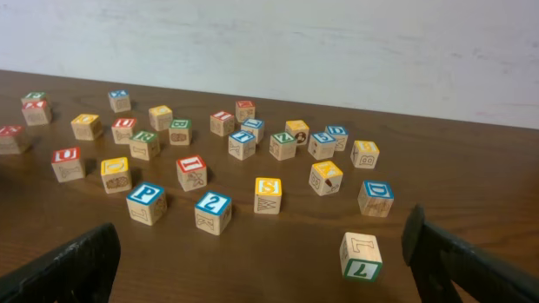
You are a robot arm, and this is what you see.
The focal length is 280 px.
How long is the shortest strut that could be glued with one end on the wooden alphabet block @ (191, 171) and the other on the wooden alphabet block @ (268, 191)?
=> Approx. 6.4 centimeters.
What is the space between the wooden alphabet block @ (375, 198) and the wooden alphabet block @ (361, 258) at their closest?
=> Approx. 6.2 centimeters.
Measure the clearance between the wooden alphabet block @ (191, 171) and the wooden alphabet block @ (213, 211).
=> Approx. 4.6 centimeters.
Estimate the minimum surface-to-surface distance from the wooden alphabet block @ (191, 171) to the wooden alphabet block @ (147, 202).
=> Approx. 3.5 centimeters.
